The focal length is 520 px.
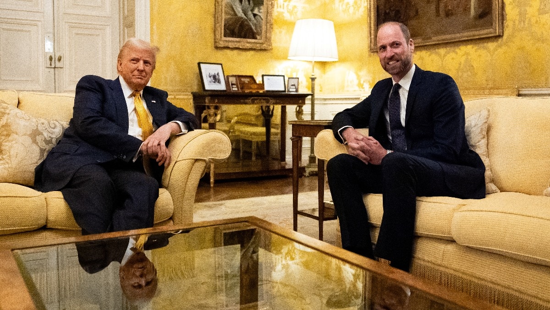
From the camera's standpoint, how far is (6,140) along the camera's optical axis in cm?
249

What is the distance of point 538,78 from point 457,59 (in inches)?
32.5

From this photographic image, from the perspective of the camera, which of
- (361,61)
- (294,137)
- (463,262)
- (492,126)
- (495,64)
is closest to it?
(463,262)

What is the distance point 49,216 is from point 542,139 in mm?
2223

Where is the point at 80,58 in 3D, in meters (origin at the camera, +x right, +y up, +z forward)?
(-2.03, 1.01, 5.48)

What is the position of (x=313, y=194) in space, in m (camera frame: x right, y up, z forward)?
(0.36, -0.37, 4.80)

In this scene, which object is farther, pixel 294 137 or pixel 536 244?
pixel 294 137

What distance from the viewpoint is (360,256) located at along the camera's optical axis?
4.96ft

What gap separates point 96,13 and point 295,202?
350 centimetres

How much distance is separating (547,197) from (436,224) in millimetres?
580

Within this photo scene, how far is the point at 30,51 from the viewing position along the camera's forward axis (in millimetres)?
5285

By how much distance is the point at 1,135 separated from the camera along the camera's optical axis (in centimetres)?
250

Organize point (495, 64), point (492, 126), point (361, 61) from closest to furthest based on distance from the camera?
point (492, 126) < point (495, 64) < point (361, 61)

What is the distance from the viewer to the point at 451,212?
2064mm

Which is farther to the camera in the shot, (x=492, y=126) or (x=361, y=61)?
(x=361, y=61)

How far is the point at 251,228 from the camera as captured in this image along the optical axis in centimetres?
194

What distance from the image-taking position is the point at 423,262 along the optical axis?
2.16 meters

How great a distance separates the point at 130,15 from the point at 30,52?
1063 millimetres

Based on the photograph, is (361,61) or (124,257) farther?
(361,61)

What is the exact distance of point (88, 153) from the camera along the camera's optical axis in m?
2.56

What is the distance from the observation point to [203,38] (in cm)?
566

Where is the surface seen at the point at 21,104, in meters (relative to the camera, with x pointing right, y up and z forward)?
(-1.34, 0.26, 2.76)

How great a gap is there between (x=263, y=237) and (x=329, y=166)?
79 cm
